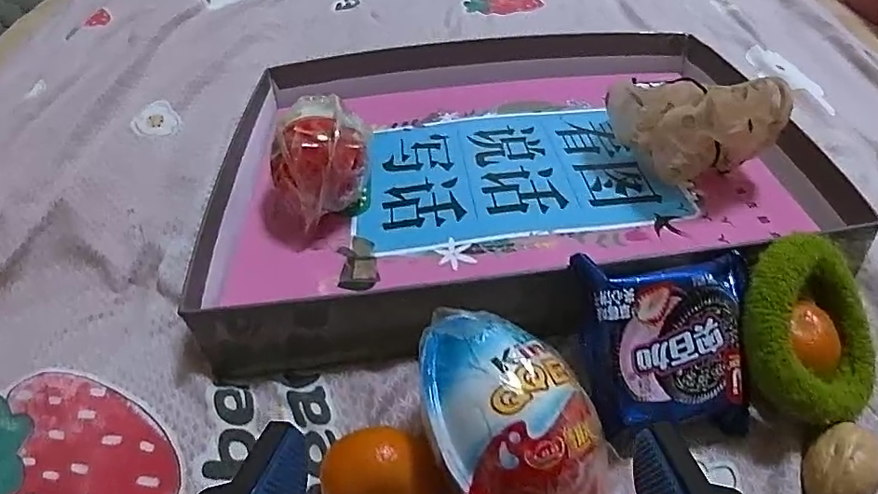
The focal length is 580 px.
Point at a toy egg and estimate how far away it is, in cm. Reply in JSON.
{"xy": [513, 425], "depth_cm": 15.0}
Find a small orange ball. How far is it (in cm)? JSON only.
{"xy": [379, 476], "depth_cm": 16.5}
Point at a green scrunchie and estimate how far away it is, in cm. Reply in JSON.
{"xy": [798, 266], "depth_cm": 18.9}
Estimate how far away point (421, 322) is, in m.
0.210
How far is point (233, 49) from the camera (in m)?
0.422
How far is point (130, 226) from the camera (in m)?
0.280
